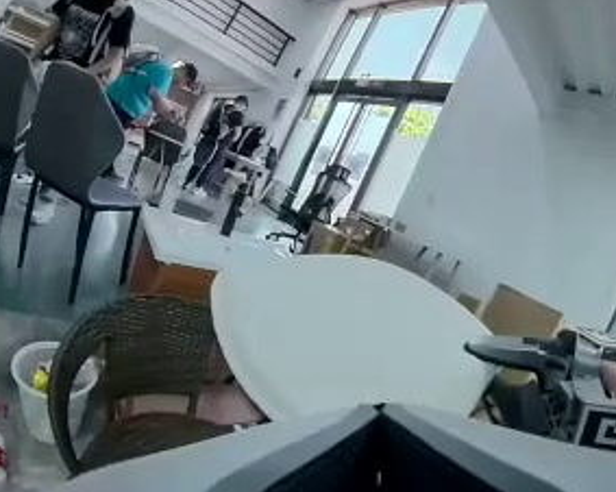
Question: How far off is pixel column 277, row 42 from whoever took this picture?
1: 714 cm 2: 1346 cm
Answer: 1: 714 cm

Question: Depth reading at the chair at column 127, row 349?
1: 17 cm 2: 77 cm 3: 36 cm 4: 163 cm
Answer: 2: 77 cm

Question: Pixel column 499, row 329 to pixel column 543, row 146, how far?
1: 110 cm 2: 67 cm 3: 179 cm
Answer: 3: 179 cm

Question: Find the depth of pixel column 503, row 72.
1: 296 cm 2: 203 cm
Answer: 1: 296 cm

Question: Say the depth of pixel column 543, row 146.
1: 251 cm 2: 1184 cm 3: 546 cm 4: 116 cm
Answer: 1: 251 cm

Question: Need to know the nearer one: pixel column 499, row 329 or pixel column 262, row 85.
1: pixel column 262, row 85 2: pixel column 499, row 329
Answer: 2: pixel column 499, row 329

Question: Compare pixel column 466, row 14 with pixel column 329, row 79: which one is closer to the camera?
1: pixel column 466, row 14 2: pixel column 329, row 79
Answer: 1: pixel column 466, row 14

Question: Give the 3D distance separating the chair at column 127, row 349 and pixel column 466, row 14.
1: 996 cm 2: 316 cm 3: 178 cm 4: 561 cm
Answer: 4: 561 cm

